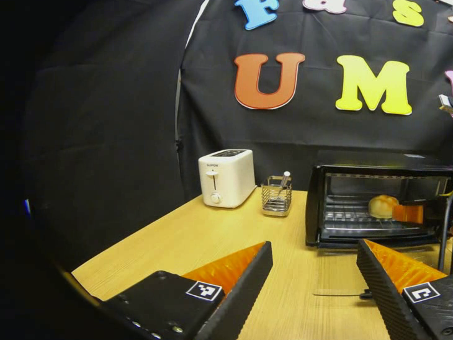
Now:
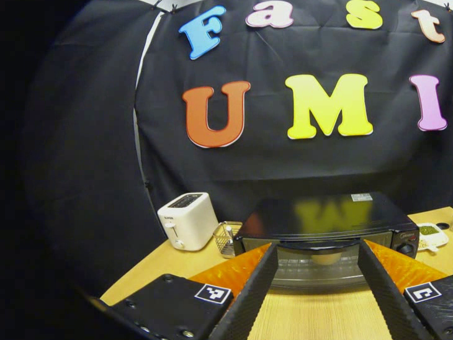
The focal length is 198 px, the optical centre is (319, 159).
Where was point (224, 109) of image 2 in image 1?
[277, 75]
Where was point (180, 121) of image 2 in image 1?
[229, 82]
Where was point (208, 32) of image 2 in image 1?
[265, 8]
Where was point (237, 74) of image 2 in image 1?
[292, 47]
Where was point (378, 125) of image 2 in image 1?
[416, 108]
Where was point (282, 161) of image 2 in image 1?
[326, 129]
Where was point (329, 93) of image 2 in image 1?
[375, 74]
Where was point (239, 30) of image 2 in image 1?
[294, 10]
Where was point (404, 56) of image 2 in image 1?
[441, 53]
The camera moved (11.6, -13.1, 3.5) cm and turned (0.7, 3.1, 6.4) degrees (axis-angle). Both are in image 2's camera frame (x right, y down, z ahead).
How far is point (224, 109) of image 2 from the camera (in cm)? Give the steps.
Same point in image 1: (277, 75)
Lens distortion: too large to triangulate
Depth ~ 69.2 cm
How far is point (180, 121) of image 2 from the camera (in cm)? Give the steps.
Same point in image 1: (229, 82)
Lens distortion: too large to triangulate
Depth ~ 65.2 cm
